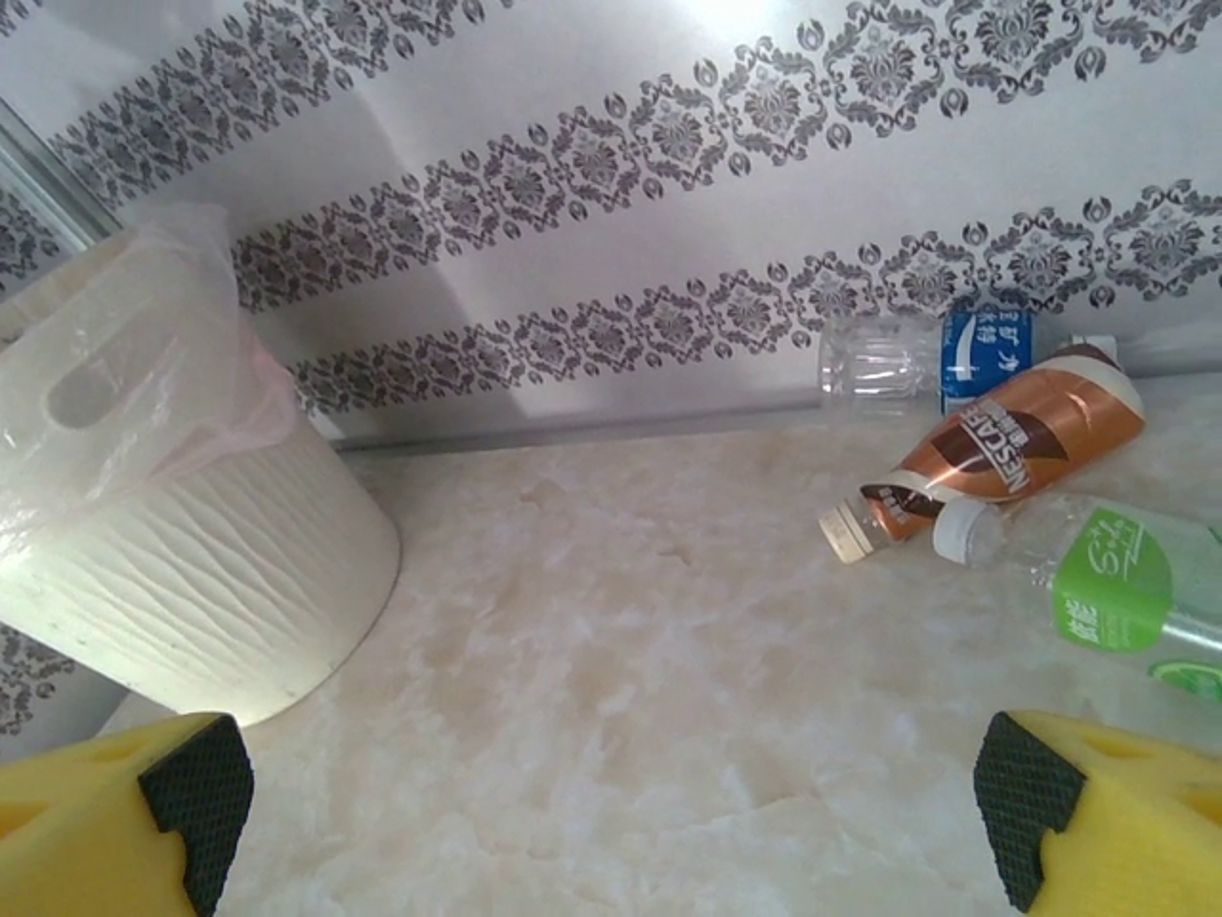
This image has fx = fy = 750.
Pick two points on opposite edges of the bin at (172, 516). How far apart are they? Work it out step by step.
Physical span ≈ 37.8 cm
Opposite edges: (40, 281), (273, 715)
Span in the image = √((273 - 40)² + (715 - 281)²) = 493 px
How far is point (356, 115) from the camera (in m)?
0.520
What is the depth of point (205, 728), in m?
0.084
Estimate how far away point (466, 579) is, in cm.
57.2
